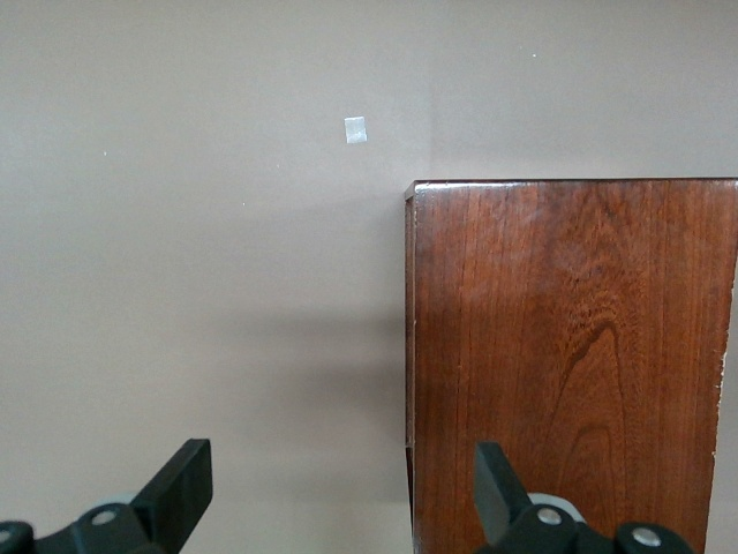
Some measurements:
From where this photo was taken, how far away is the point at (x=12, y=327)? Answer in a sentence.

The depth of the point at (x=12, y=327) is 59.3 centimeters.

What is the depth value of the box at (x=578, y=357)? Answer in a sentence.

Looking through the camera, the box at (x=578, y=357) is about 36.7 centimeters away.

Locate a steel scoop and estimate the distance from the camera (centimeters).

I can't spot any steel scoop.

